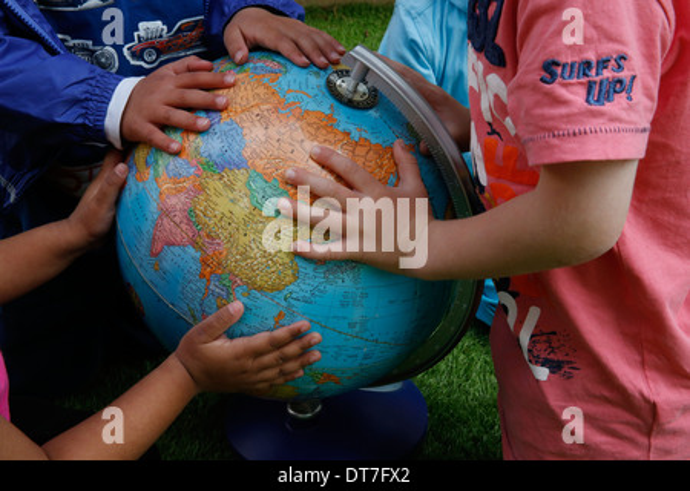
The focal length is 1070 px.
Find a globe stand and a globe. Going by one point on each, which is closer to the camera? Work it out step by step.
Globe stand: at (330, 425), depth ≈ 109.3 cm
Globe: at (239, 227), depth ≈ 83.3 cm
Comparison: 83.3 < 109.3
Answer: globe
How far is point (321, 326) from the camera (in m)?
0.85
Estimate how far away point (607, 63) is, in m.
0.67
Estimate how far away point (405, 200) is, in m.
0.83
